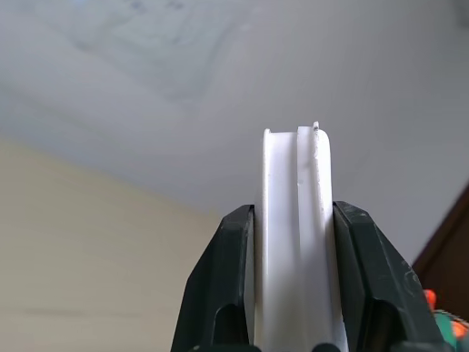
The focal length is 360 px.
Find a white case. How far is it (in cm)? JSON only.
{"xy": [295, 247], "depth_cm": 10.3}
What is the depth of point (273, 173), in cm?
11.2
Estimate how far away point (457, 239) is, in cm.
218.5
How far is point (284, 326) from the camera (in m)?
0.10
